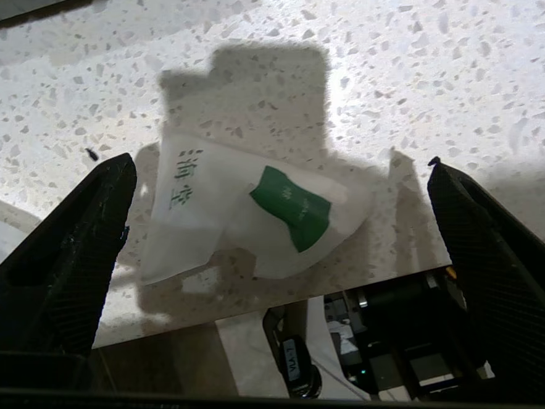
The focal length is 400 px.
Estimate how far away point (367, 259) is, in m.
0.172
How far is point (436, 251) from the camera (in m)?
0.169
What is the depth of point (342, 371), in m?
0.888
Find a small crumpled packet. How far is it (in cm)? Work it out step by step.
Location: (249, 210)
Opposite edges: (153, 205), (346, 238)
Span in the image = √((346 - 153)² + (238 - 205)²) = 196 px
True span ≈ 6.7 cm
Depth = focal length × true span / span in the image = 400 × 6.7 / 196 = 13.7 cm
